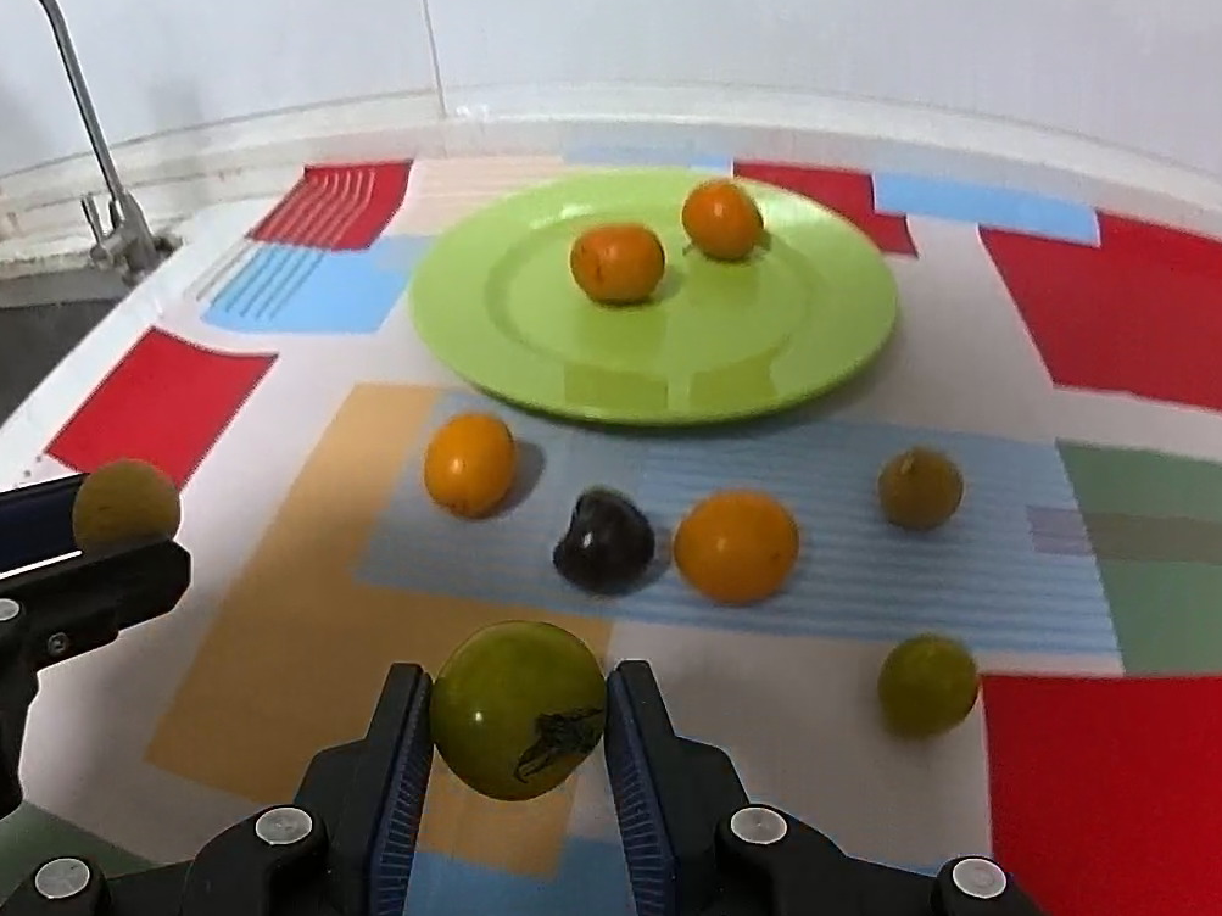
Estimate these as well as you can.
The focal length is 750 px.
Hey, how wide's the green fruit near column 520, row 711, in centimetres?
2.7 centimetres
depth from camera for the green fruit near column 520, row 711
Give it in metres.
0.105 metres
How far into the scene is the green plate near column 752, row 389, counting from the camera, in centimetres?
26.0 centimetres
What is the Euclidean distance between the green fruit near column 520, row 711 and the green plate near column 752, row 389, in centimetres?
18.9 centimetres
